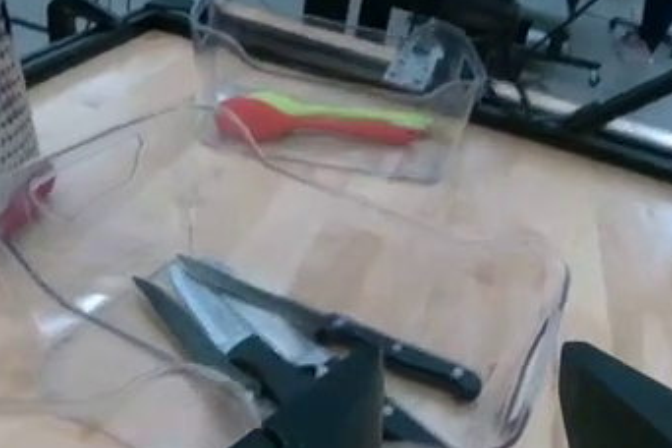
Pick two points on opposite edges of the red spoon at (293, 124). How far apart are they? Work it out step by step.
True size ≈ 18.6 cm
Edge pixels: (217, 114), (411, 141)
Size in pixels = √((411 - 217)² + (141 - 114)²) = 196 px
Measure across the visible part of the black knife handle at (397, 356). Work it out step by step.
True size ≈ 9.9 cm
Edge pixels: (325, 326), (480, 392)
Size in pixels = √((480 - 325)² + (392 - 326)²) = 168 px
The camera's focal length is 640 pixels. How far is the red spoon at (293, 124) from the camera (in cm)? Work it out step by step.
Distance from the camera = focal length × true size / size in pixels = 640 × 18.6 / 196 = 60.7 cm
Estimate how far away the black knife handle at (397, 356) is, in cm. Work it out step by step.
Distance from the camera = focal length × true size / size in pixels = 640 × 9.9 / 168 = 37.7 cm
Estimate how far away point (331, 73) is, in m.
0.73
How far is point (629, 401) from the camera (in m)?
0.08
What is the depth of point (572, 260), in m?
0.53
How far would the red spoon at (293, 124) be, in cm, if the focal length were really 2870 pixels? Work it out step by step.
Distance from the camera = focal length × true size / size in pixels = 2870 × 18.6 / 196 = 272.4 cm
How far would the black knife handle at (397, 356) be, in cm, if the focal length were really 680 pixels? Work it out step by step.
Distance from the camera = focal length × true size / size in pixels = 680 × 9.9 / 168 = 40.1 cm
